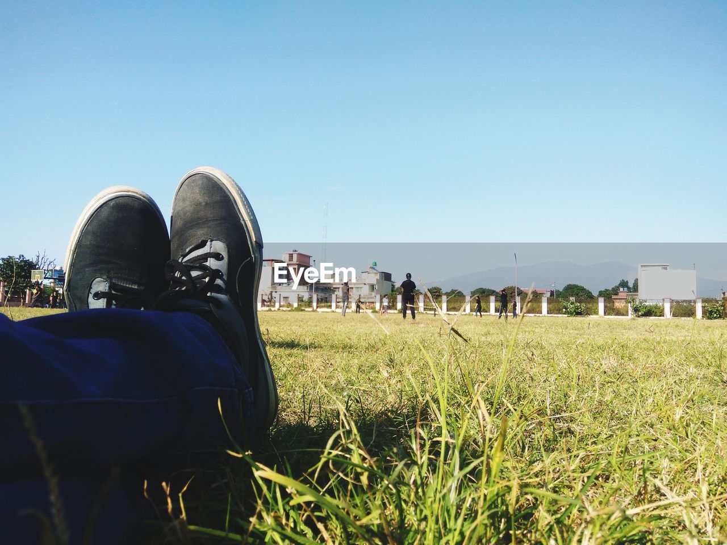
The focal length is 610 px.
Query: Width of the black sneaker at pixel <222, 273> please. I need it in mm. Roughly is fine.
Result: 107
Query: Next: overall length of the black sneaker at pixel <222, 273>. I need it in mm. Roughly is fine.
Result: 270
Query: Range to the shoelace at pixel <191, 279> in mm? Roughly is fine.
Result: 566
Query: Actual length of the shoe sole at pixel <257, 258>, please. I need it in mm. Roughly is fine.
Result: 272
